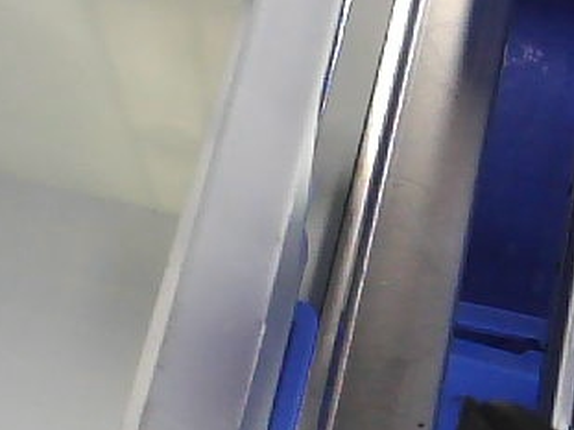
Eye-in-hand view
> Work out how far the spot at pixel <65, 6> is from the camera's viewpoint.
0.252 m
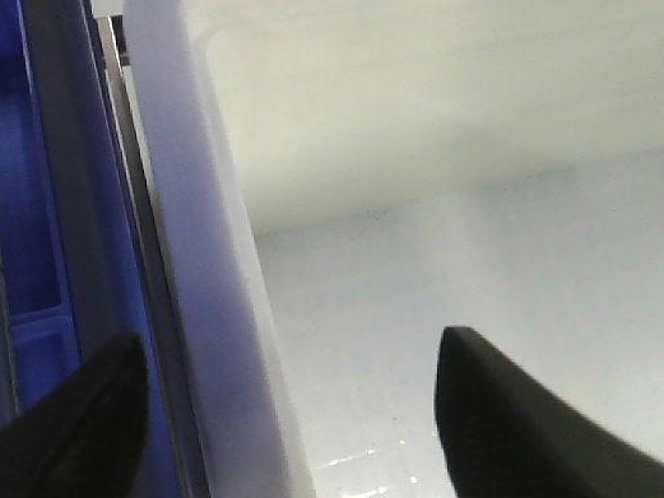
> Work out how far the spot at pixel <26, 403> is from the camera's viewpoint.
0.286 m
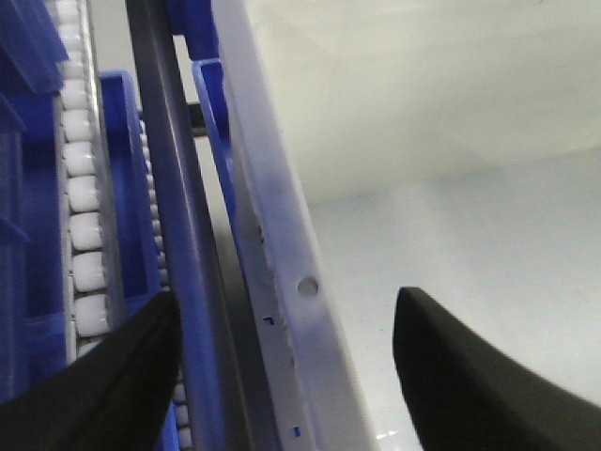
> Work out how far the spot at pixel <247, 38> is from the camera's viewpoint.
0.184 m
